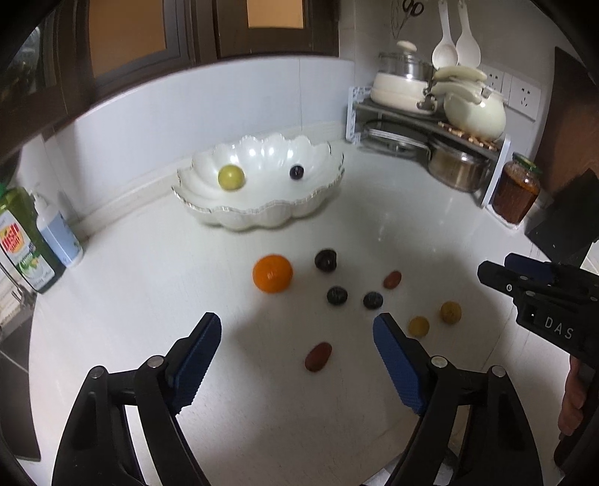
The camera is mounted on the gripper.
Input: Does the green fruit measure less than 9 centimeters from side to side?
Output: yes
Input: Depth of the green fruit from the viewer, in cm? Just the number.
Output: 37.7
